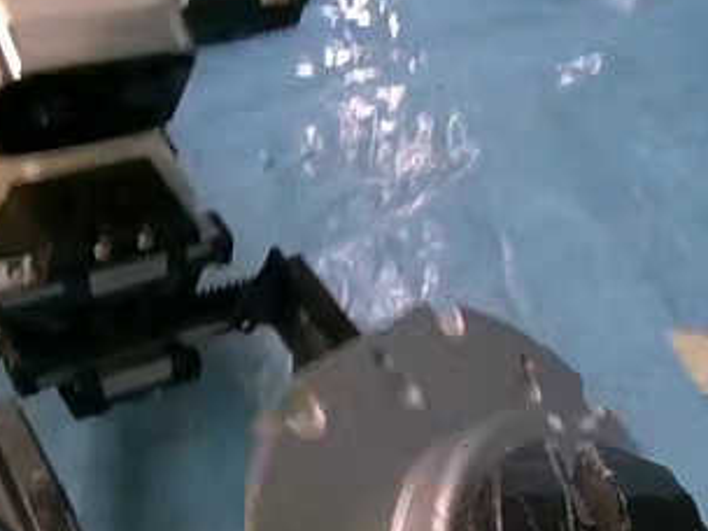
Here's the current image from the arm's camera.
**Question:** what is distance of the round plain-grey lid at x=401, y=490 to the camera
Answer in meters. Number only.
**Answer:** 0.100

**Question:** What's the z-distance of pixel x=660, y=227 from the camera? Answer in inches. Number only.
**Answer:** 11.2

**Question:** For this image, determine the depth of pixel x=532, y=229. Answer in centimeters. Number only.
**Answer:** 30.3

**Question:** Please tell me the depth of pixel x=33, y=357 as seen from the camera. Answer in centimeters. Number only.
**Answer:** 22.2

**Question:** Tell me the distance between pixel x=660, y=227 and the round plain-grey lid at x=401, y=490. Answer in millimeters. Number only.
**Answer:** 210

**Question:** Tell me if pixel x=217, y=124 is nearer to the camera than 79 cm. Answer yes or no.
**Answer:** yes

